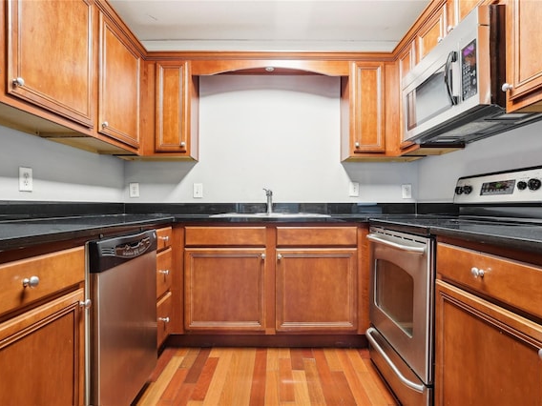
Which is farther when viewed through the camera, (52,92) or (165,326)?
(165,326)

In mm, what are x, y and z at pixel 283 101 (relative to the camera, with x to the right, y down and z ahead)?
(104, -820, 2420)

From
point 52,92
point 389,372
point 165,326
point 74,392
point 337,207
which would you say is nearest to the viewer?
point 74,392

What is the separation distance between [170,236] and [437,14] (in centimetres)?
195

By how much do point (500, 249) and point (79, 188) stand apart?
2.11m

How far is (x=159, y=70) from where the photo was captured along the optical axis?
6.96ft

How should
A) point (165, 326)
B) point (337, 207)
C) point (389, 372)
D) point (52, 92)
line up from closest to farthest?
1. point (52, 92)
2. point (389, 372)
3. point (165, 326)
4. point (337, 207)

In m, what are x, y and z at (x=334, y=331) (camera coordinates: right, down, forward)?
(0.40, 0.81, 1.90)

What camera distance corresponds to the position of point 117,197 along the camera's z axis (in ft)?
7.64

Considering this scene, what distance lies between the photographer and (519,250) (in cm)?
79

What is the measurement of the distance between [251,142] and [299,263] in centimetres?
107

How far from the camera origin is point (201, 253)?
74.6 inches

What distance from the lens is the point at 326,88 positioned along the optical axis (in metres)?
2.41

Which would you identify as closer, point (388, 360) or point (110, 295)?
point (110, 295)

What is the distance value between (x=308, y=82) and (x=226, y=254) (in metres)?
1.52

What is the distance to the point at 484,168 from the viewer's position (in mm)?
1683

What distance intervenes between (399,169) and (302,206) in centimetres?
85

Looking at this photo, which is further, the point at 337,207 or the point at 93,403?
the point at 337,207

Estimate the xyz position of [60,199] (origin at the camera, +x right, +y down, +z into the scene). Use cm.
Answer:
(-118, -2, 168)

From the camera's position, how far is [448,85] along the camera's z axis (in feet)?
4.44

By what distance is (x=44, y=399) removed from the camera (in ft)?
2.79

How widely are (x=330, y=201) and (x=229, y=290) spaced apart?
1.08 m

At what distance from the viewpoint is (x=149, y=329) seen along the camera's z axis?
1.46 meters
